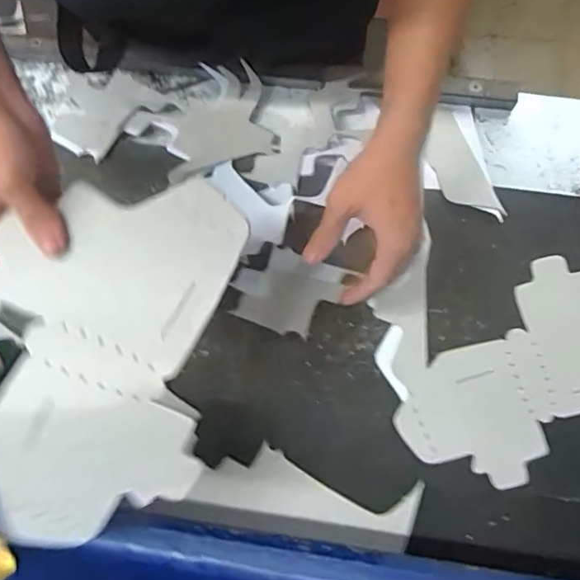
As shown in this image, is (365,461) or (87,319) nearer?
(87,319)

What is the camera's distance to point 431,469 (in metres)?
0.562

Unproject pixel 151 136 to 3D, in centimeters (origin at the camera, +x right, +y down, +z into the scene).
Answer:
(-16.7, -18.9, 64.6)

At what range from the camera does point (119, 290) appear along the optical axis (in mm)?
387

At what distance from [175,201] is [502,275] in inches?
13.97

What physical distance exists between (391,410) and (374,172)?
10.78 inches

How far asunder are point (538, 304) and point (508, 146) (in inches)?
7.30

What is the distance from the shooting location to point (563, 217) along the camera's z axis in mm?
536

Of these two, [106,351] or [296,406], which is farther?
[296,406]

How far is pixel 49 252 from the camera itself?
38.2cm

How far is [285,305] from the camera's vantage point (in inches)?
22.90

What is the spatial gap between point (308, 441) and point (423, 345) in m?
0.160

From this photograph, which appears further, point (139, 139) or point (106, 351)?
point (139, 139)

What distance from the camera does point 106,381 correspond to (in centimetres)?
39.5

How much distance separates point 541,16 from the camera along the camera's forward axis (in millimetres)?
1569

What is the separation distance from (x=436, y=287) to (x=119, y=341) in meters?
0.327

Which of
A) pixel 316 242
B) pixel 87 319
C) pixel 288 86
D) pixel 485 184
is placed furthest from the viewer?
pixel 288 86

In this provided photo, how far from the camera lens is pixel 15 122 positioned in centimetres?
37.6

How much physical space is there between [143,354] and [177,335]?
1.06 inches

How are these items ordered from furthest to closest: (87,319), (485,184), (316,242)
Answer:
(485,184), (316,242), (87,319)

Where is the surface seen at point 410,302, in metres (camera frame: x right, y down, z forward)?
(0.131, 0.012, 0.559)

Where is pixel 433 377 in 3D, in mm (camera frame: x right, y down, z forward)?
(155, 92, 561)

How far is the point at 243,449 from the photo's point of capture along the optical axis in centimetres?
59.0
